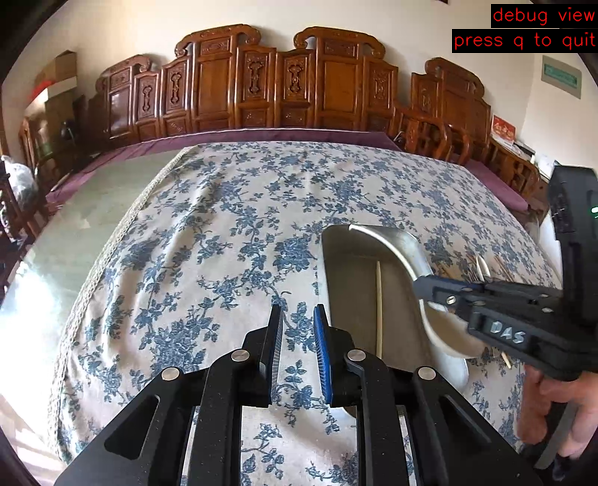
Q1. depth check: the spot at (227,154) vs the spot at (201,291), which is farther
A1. The spot at (227,154).

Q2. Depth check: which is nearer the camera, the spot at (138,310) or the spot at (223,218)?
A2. The spot at (138,310).

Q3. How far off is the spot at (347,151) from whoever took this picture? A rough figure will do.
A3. Around 59 centimetres.

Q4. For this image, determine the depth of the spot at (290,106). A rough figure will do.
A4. Around 108 centimetres.

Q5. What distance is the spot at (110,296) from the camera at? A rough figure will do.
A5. Around 23 centimetres.

